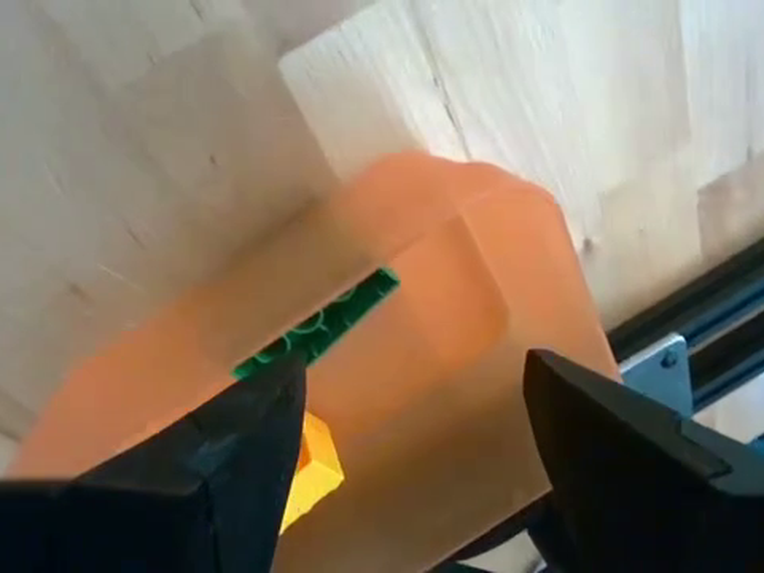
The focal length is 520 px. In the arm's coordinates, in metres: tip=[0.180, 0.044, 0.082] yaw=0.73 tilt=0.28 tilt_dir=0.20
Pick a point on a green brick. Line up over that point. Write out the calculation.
Green brick: pixel (328, 323)
Going straight down, the gripper lands at: (344, 218)
Offset right in the picture ≈ -0.012 m
Offset up in the picture ≈ -0.022 m
Picture right, in the arm's axes = (cos(yaw), sin(yaw)) = (cos(0.73), sin(0.73)) = (0.745, 0.667)
Picture up, in the arm's axes = (-sin(yaw), cos(yaw)) = (-0.667, 0.745)
Move = offset right × picture right + offset up × picture up = -0.012 × (0.745, 0.667) + (-0.022) × (-0.667, 0.745) = (0.006, -0.024) m
Goal = tip + move = (0.180, 0.044) + (0.006, -0.024) = (0.186, 0.020) m
Distance to move = √(0.006² + (-0.024)²) = 0.025 m
Lined up before the move (within 0.02 m)? 0.025 ≥ 0.02, so no
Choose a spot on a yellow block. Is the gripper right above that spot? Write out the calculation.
Yellow block: pixel (312, 462)
Going straight down, the gripper lands at: (344, 218)
Offset right in the picture ≈ -0.019 m
Offset up in the picture ≈ -0.085 m
Picture right, in the arm's axes = (cos(yaw), sin(yaw)) = (cos(0.73), sin(0.73)) = (0.745, 0.667)
Picture up, in the arm's axes = (-sin(yaw), cos(yaw)) = (-0.667, 0.745)
Move = offset right × picture right + offset up × picture up = -0.019 × (0.745, 0.667) + (-0.085) × (-0.667, 0.745) = (0.043, -0.076) m
Goal = tip + move = (0.180, 0.044) + (0.043, -0.076) = (0.223, -0.032) m
Distance to move = √(0.043² + (-0.076)²) = 0.087 m
Lined up (within 0.02 m)? 0.087 ≥ 0.02, so no
